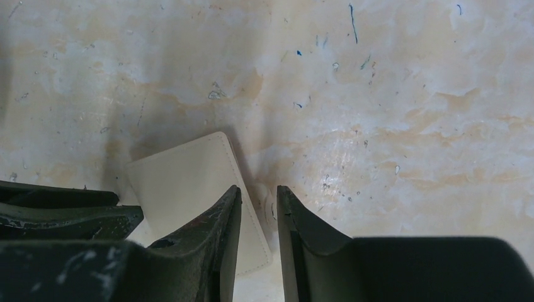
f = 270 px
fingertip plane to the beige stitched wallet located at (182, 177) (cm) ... 3
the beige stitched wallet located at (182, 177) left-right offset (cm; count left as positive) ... +6
